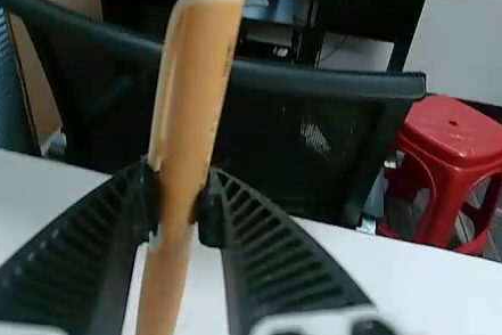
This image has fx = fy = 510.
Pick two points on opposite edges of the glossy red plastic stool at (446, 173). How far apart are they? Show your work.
True size ≈ 29.5 cm
Edges: (403, 160), (501, 191)
Apparent size = √((501 − 403)² + (191 − 160)²) = 103 px
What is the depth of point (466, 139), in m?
1.318
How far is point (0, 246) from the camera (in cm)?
50.8
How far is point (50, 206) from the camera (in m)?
0.558
